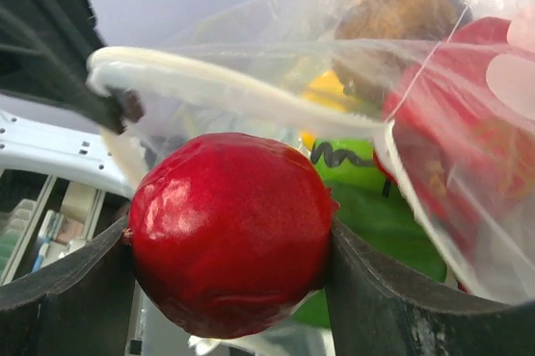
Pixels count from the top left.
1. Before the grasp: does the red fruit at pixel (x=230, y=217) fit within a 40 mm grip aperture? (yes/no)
no
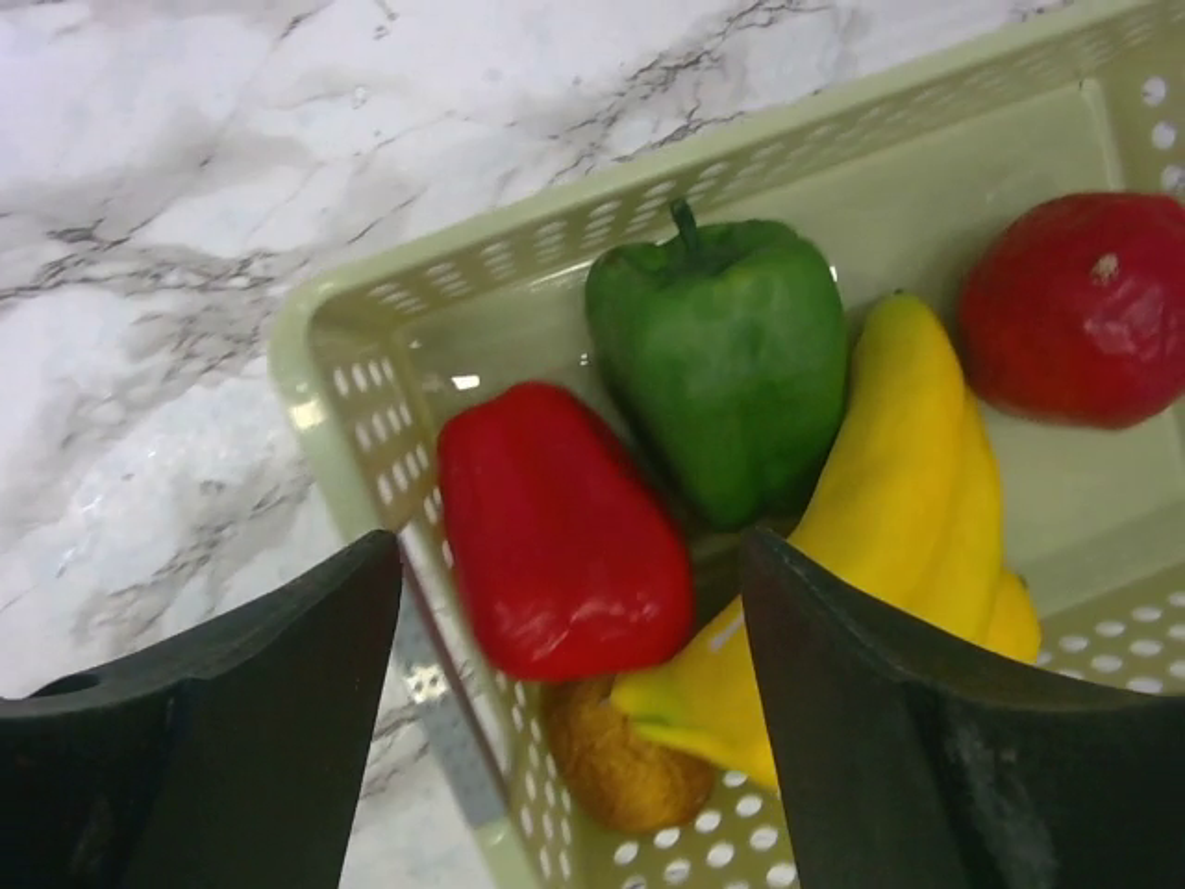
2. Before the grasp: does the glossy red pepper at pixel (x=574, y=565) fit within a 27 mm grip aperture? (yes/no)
no
